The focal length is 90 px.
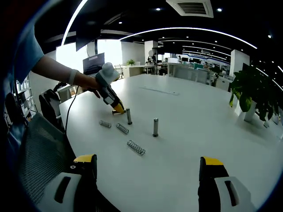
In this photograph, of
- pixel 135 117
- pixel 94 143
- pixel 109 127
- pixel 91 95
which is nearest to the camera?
pixel 94 143

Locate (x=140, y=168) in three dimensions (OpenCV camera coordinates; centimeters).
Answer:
(-1.0, 12.3, 18.1)

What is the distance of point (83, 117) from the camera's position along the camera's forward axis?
362 mm

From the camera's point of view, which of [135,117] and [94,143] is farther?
[135,117]

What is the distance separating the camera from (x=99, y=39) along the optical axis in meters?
3.075

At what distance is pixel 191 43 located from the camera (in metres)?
4.118

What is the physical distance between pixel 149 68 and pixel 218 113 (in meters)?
4.250

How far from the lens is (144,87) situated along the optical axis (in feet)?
2.301

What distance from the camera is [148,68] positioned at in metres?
4.032

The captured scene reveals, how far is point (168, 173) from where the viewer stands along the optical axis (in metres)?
0.167

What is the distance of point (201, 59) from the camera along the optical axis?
4.531 m

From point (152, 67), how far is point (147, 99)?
13.357ft

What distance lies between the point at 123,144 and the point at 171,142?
13.3cm

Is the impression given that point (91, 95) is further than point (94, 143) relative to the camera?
Yes

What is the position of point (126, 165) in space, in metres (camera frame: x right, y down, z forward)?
(-0.043, 0.121, 0.187)

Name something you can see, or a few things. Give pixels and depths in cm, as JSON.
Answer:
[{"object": "pins", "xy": [129, 116], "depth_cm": 30.7}]

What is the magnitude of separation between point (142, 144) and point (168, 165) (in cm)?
8.9

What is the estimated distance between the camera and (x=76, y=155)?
0.191 m
